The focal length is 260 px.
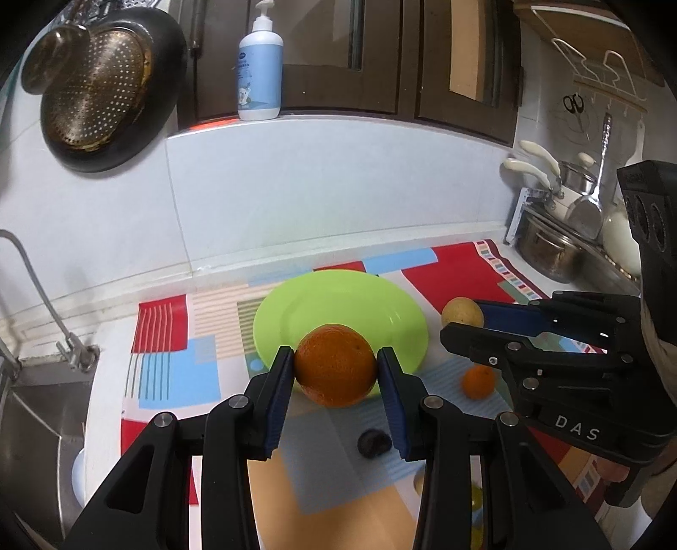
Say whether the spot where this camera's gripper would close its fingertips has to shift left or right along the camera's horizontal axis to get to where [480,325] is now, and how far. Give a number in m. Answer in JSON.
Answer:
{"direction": "right", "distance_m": 0.086}

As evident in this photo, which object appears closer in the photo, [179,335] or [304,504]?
[304,504]

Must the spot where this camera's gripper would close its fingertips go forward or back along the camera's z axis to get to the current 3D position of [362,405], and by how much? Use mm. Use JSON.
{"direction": "forward", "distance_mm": 119}

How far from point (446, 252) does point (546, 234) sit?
0.857 ft

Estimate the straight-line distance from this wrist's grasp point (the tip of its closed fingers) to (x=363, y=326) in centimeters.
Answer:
20.6

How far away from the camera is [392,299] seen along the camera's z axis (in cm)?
36.3

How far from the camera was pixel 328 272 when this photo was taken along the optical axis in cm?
39.9

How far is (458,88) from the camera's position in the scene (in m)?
0.382

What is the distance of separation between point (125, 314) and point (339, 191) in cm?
39.9

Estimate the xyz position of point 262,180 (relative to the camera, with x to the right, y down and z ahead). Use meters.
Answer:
(-0.098, -0.144, 0.320)

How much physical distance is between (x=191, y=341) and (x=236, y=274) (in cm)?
12.2

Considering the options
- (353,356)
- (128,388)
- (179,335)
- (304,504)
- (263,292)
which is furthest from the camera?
(263,292)

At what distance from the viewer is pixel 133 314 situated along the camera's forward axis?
0.319m

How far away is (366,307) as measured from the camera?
0.361 meters

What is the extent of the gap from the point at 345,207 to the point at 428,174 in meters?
0.166

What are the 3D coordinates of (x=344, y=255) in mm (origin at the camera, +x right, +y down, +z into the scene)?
(14, -52, 426)

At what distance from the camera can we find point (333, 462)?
0.652ft

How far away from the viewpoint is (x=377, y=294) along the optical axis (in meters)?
0.374

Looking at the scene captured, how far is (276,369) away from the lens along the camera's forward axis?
0.313 ft

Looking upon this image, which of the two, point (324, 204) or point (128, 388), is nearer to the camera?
point (128, 388)

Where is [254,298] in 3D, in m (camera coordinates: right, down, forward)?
(-0.117, 0.017, 0.366)

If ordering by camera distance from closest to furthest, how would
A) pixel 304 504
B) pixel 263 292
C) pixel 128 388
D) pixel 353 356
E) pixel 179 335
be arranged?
pixel 353 356 < pixel 304 504 < pixel 128 388 < pixel 179 335 < pixel 263 292

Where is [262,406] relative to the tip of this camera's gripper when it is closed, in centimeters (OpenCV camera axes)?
(-2.3, 0.4, -5.5)

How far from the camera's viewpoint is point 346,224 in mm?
412

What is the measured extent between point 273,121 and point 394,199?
23.6 centimetres

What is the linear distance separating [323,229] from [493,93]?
0.550 meters

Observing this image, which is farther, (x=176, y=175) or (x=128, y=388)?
(x=176, y=175)
